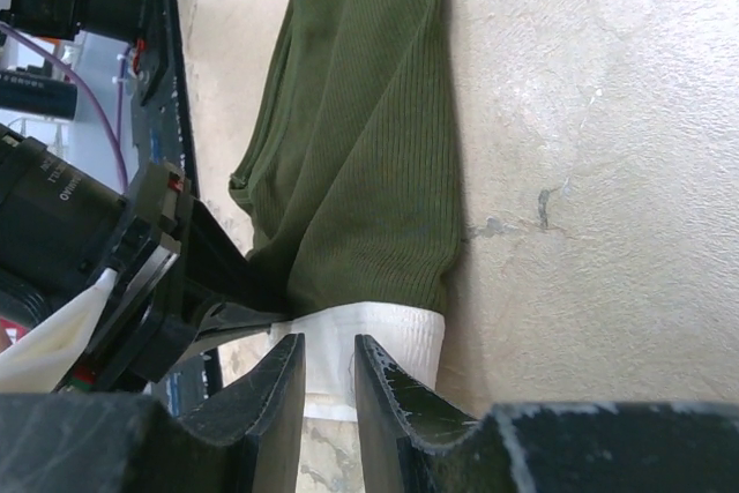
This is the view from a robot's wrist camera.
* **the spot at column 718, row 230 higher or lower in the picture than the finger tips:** higher
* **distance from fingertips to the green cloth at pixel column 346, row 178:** 81 mm
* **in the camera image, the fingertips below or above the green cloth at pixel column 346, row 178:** below
